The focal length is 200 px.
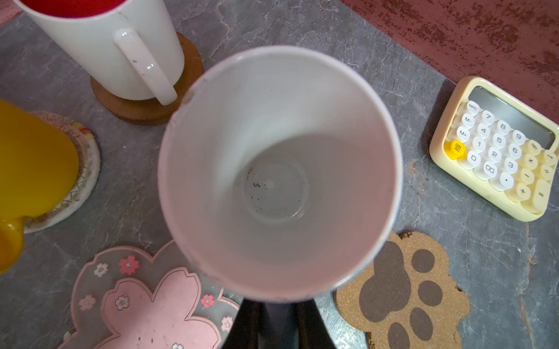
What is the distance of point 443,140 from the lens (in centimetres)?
21.1

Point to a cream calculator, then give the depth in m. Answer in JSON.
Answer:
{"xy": [499, 148], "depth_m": 0.212}

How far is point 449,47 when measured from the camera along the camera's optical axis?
296mm

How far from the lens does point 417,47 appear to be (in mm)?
322

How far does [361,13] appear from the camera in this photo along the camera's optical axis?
1.111 ft

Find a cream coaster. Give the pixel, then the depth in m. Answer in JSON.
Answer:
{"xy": [81, 172], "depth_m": 0.177}

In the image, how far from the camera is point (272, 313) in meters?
0.069

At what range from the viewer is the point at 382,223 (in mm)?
65

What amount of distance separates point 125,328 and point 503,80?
0.523 meters

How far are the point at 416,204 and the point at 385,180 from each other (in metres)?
0.183

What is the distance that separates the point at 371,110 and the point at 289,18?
0.840 ft

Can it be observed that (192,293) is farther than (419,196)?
No

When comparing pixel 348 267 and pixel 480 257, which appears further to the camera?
pixel 480 257

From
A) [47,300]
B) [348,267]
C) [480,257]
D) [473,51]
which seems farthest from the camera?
[473,51]

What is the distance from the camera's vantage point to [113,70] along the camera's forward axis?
6.00 inches

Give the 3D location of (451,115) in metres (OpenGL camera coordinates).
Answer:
(0.196, 0.060, -0.221)

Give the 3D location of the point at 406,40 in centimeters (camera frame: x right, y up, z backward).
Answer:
(21.5, 20.5, -32.6)

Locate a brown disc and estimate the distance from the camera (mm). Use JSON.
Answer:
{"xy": [145, 112], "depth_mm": 194}

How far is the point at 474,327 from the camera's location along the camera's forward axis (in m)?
0.185

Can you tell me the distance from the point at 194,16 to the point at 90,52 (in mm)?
154
